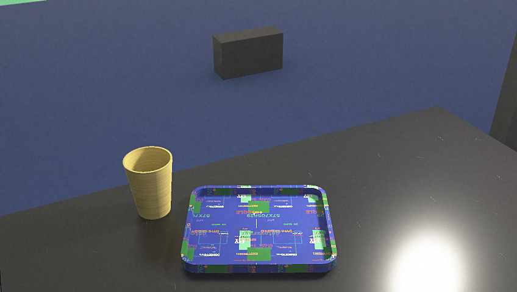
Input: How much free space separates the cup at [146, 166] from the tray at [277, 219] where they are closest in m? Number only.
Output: 0.035
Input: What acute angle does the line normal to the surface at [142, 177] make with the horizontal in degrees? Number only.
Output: 7
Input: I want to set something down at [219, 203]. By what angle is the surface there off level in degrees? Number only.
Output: 0
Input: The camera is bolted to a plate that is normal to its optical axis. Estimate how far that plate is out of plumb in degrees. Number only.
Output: 32
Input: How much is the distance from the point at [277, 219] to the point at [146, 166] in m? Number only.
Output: 0.262
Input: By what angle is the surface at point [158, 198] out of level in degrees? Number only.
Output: 83
